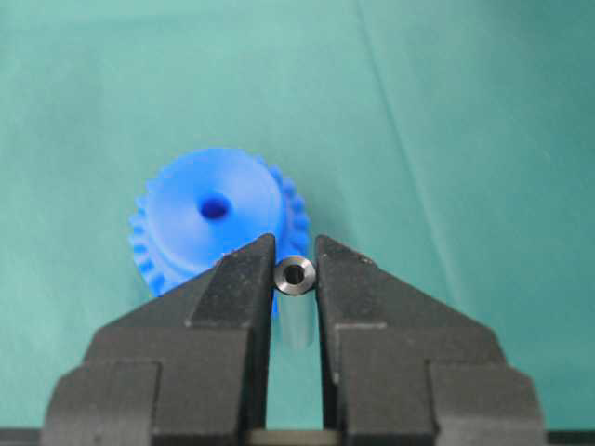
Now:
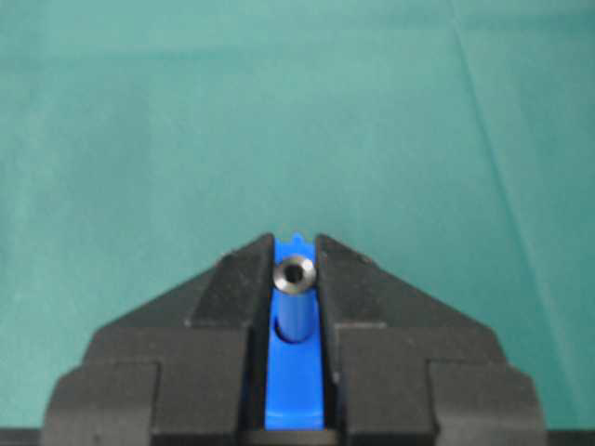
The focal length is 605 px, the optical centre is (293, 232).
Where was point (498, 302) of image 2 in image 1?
[386, 203]
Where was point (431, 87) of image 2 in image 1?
[336, 42]
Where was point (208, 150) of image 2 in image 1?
[150, 96]
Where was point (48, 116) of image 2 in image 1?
[15, 74]
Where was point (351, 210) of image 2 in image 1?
[269, 138]
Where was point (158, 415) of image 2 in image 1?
on the gripper
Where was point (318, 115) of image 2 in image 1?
[242, 66]
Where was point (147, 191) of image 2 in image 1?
[99, 130]
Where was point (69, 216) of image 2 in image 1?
[34, 151]
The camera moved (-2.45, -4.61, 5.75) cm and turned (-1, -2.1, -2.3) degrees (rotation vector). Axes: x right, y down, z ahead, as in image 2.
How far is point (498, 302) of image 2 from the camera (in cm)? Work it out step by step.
In image 1: (386, 203)
Lens distortion: small
Corrected for the turn = (386, 203) rotated by (1, 2.1, 2.3) degrees = (410, 196)
Parallax in y = 196 - 302 = -106 px
Pixels from centre = 196 - 232 = -36 px
Depth = (focal length · move down - pixels from centre · move ahead) / parallax = (605 · (-4.61) - (-36) · 5.75) / (-106) = (-2789.05 - (-207)) / (-106) = -2582.05 / (-106) = 24.4 cm
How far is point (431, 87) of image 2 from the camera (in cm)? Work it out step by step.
In image 1: (336, 42)
Lens distortion: small
Corrected for the turn = (336, 42) rotated by (1, 2.1, 2.3) degrees = (367, 32)
Parallax in x = 367 - 431 = -64 px
Pixels from centre = 367 - 293 = 74 px
Depth = (focal length · move right - pixels from centre · move ahead) / parallax = (605 · (-2.45) - 74 · 5.75) / (-64) = (-1482.25 - 425.5) / (-64) = -1907.75 / (-64) = 29.8 cm
